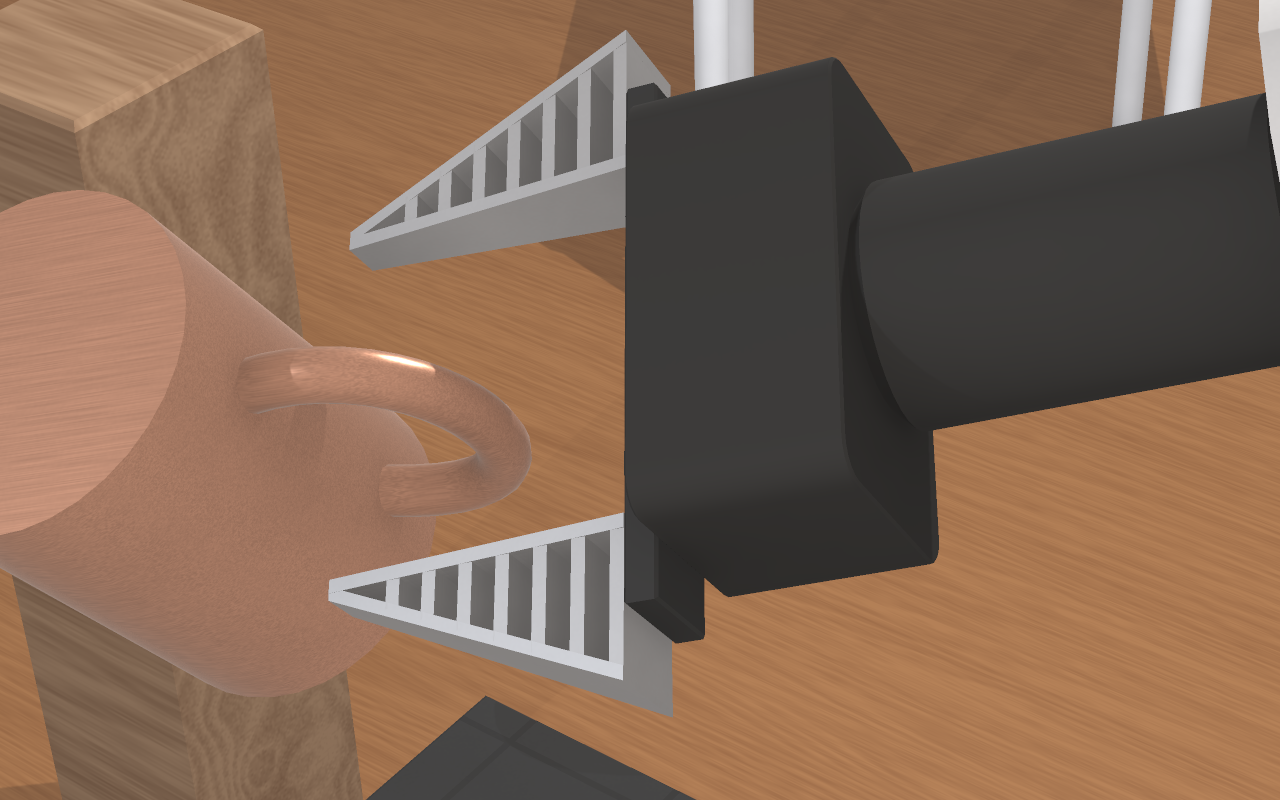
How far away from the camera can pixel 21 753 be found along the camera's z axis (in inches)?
69.76

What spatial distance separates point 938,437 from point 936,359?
1671 mm

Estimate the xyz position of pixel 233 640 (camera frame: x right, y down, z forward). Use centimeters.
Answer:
(-7.5, 4.4, 46.1)

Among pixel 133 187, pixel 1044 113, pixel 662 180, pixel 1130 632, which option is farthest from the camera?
pixel 1044 113

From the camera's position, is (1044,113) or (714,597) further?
(1044,113)

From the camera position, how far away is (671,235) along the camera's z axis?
1.339ft

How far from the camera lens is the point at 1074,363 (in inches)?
15.21

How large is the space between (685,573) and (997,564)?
5.016ft

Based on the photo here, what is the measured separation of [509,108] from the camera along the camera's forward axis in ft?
8.327

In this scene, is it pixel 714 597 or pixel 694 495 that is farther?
pixel 714 597

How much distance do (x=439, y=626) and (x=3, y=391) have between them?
0.086 meters

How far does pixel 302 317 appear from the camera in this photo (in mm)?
2229

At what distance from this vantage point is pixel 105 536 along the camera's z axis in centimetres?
42.1

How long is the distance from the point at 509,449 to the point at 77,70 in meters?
0.913

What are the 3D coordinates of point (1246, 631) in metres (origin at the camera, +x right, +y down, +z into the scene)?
(0.447, 0.171, 1.839)

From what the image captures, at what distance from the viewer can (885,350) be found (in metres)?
0.392

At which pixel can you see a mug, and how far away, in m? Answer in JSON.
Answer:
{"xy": [211, 451], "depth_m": 0.425}

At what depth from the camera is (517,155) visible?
449mm
